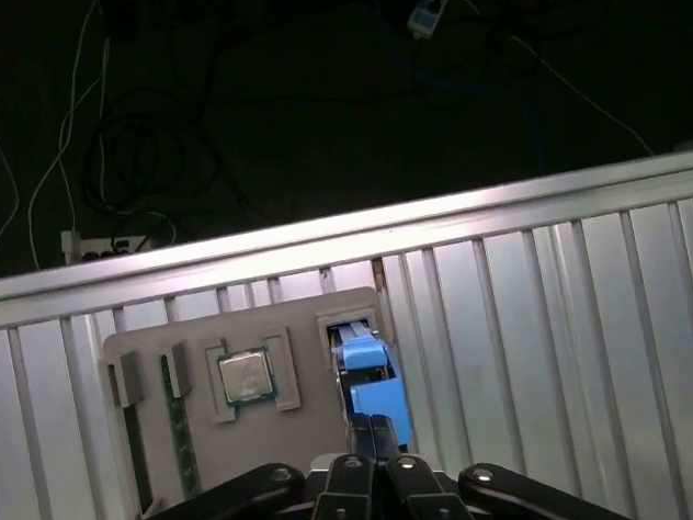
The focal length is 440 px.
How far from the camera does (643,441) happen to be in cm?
33.5

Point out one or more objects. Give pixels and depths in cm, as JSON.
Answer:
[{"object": "memory stick", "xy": [182, 437], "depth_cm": 30.1}, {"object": "processor chip", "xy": [245, 376], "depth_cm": 30.6}, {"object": "grey holder tray", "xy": [303, 315], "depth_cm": 32.1}, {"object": "disk", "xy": [367, 364], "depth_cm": 18.4}]

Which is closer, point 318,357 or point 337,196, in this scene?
point 318,357

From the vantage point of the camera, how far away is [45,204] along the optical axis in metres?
1.154

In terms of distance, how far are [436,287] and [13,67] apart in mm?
1388

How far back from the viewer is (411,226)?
0.336 metres

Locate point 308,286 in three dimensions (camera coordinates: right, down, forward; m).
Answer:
(-0.029, 0.020, 0.329)

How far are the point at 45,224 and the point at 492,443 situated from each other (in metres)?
1.255

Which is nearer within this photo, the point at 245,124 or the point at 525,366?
the point at 525,366

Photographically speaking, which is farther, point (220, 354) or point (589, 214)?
point (589, 214)

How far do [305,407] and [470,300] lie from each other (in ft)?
0.489

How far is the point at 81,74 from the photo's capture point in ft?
3.832

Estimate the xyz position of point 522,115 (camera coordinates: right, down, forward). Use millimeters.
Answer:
(490, -402, 1208)

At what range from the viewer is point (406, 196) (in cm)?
118.6

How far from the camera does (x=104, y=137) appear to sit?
3.817 feet

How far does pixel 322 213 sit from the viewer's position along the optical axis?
117.3 centimetres

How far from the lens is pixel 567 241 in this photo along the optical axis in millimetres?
338

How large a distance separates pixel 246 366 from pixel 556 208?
0.265 metres
